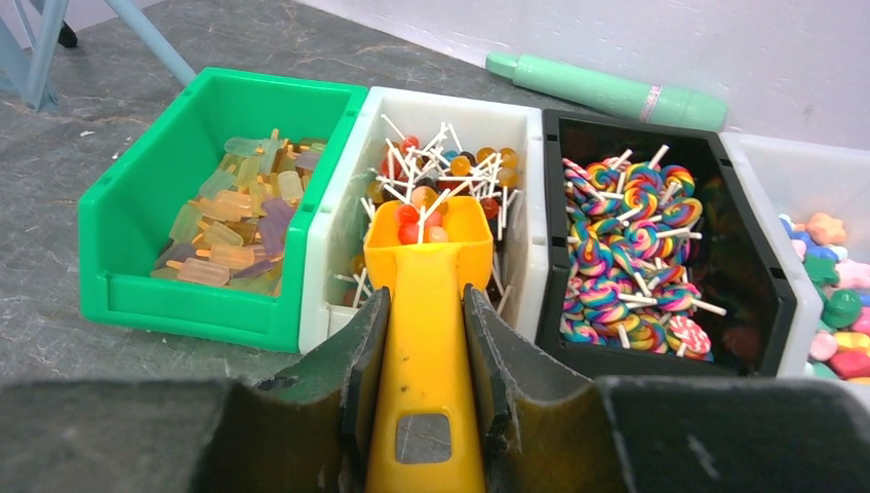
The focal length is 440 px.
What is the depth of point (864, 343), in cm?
26.2
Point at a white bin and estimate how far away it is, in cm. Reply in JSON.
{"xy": [500, 125], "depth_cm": 30.6}
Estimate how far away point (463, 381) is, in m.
0.101
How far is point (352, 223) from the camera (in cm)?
25.9
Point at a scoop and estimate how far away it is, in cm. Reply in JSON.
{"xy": [424, 271], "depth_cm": 15.1}
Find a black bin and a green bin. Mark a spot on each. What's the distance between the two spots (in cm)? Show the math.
Black bin: at (738, 277), depth ≈ 24.5 cm
Green bin: at (237, 103), depth ≈ 31.9 cm
Difference across the image ≈ 33.4 cm
Depth difference = 31.9 - 24.5 = 7.4 cm
Straight-line distance = √(difference across the image² + depth difference²) = √(33.4² + 7.4²) = 34.2 cm
